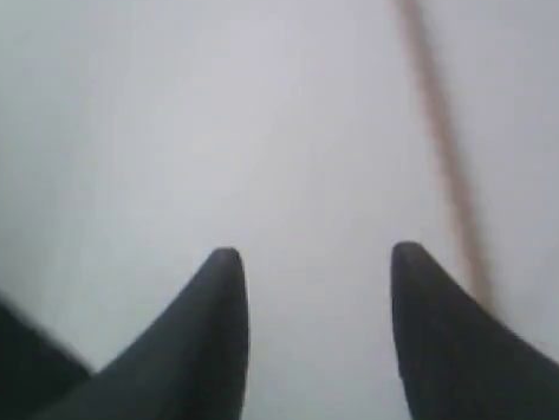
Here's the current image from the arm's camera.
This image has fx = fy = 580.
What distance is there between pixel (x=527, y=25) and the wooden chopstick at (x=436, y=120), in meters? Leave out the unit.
0.061
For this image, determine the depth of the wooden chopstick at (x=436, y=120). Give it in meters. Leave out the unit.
0.293
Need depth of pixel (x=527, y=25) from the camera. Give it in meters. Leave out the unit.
0.269
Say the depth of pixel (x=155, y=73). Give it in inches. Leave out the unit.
14.2
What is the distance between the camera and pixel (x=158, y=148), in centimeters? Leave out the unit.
36.8
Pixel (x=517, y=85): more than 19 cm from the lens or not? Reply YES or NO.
YES.
